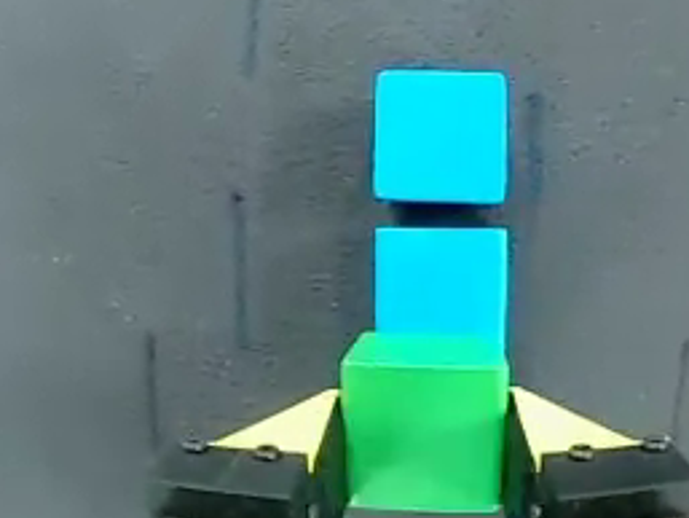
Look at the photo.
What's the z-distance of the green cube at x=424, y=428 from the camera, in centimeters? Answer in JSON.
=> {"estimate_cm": 10.2}
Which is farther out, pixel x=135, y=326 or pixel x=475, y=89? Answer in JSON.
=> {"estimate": "pixel x=135, y=326"}
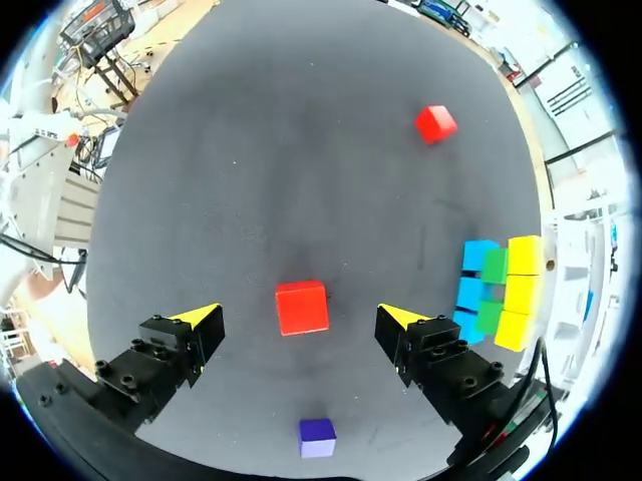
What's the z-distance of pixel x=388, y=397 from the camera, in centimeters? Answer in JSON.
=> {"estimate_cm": 15.1}
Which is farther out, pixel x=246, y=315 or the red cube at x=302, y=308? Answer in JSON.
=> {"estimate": "pixel x=246, y=315"}
